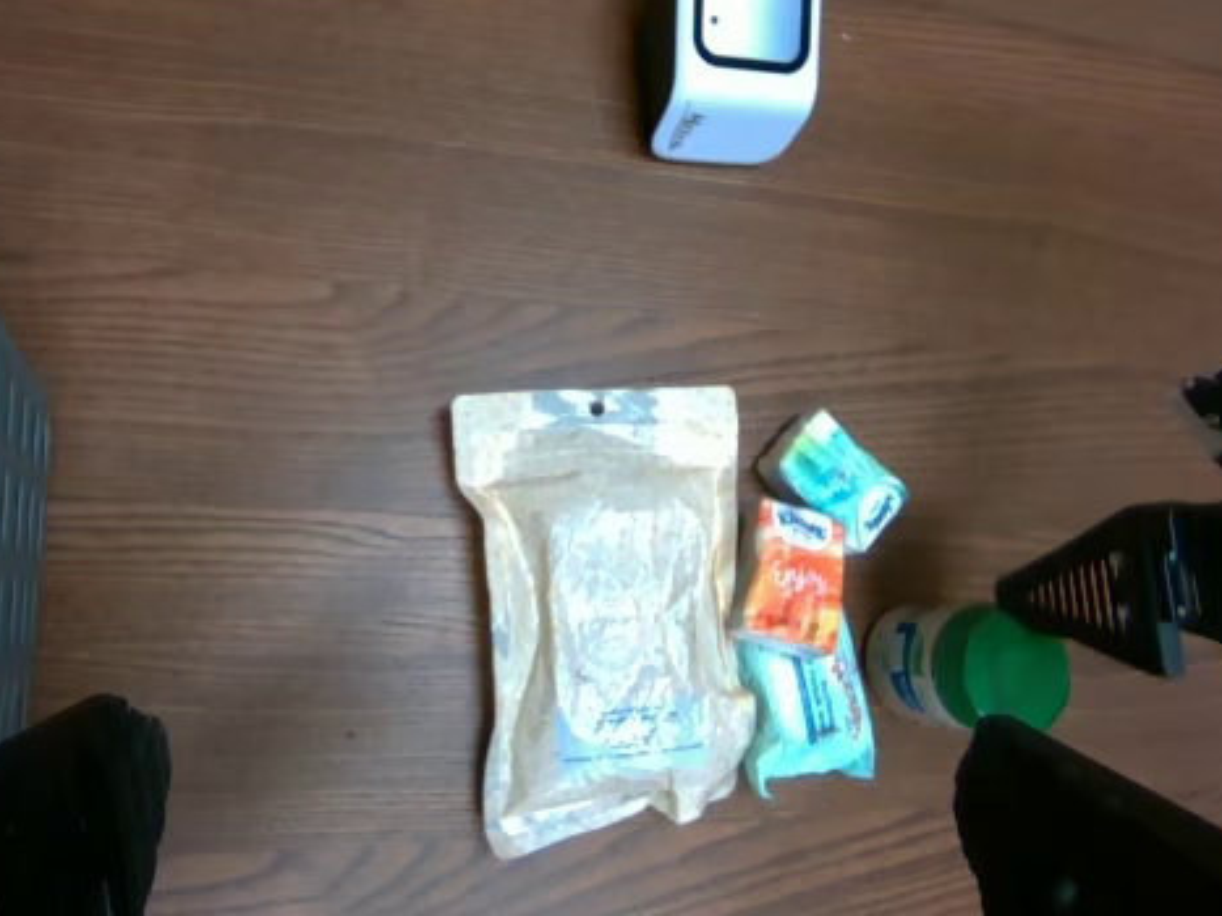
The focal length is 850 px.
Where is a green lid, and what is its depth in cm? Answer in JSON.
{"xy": [1000, 663], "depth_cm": 41.7}
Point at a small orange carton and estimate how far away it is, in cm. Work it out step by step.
Position in the image: (791, 605)
Opposite edges: (785, 648), (807, 511)
Size in pixels = √((807 - 785)² + (648 - 511)²) = 139 px
Physical size ≈ 7.5 cm
Distance = focal length · physical size / size in pixels = 850 · 7.5 / 139 = 45.9 cm
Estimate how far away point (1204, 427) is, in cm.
36.3
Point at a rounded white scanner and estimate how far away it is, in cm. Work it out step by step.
Position in the image: (726, 43)
Opposite edges: (642, 69), (817, 69)
Size in pixels = 817 - 642 = 175 px
Physical size ≈ 10.1 cm
Distance = focal length · physical size / size in pixels = 850 · 10.1 / 175 = 49.1 cm
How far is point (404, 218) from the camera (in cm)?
47.4
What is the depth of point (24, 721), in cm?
35.5
